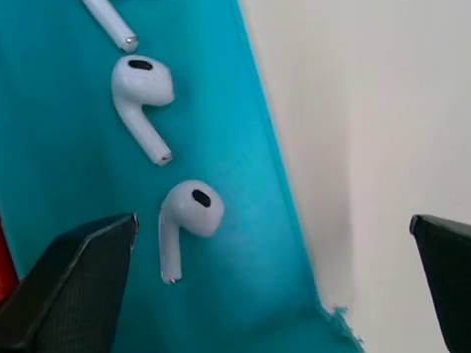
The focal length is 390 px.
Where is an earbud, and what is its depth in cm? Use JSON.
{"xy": [141, 81], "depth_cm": 12.8}
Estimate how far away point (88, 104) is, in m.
0.136
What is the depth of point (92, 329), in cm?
7.1
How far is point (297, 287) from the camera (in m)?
0.143
